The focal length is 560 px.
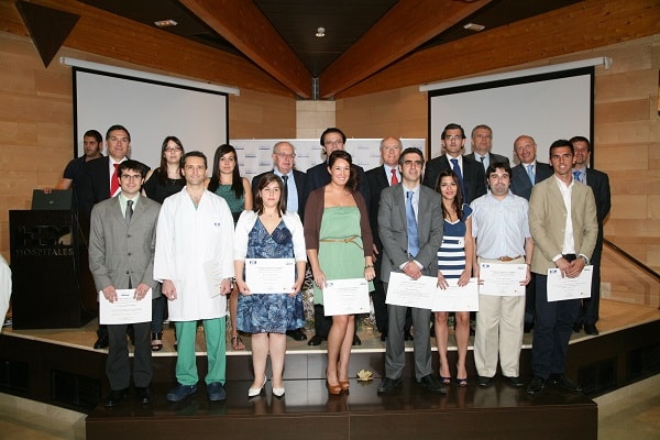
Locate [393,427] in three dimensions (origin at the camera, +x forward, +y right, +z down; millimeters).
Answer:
(3416, 389, 1275)

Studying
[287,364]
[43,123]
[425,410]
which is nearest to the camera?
[425,410]

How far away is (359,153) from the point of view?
7672 millimetres

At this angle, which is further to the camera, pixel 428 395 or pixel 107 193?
pixel 107 193

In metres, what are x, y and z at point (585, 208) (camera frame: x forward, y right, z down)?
(3.84, 1.77, -0.08)

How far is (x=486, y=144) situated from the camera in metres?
4.75

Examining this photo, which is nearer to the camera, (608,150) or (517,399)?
(517,399)

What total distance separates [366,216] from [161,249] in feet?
4.34

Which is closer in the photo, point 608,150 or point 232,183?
point 232,183

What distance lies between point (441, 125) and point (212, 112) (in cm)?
332

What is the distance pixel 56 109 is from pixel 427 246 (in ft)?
15.1

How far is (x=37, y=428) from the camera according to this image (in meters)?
4.11

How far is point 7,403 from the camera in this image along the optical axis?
456cm

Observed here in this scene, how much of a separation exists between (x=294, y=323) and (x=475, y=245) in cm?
142

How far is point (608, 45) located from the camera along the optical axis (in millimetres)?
6145

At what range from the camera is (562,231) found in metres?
3.78

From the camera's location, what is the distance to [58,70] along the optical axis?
6.07 m

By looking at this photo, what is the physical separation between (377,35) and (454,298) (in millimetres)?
4371

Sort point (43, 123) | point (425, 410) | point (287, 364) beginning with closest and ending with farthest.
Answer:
point (425, 410), point (287, 364), point (43, 123)

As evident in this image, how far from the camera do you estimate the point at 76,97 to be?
20.4 feet

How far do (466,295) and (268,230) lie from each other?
137cm

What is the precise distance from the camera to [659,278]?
569cm

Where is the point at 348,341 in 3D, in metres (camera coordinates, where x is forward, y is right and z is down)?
(3.60, 0.12, 0.79)
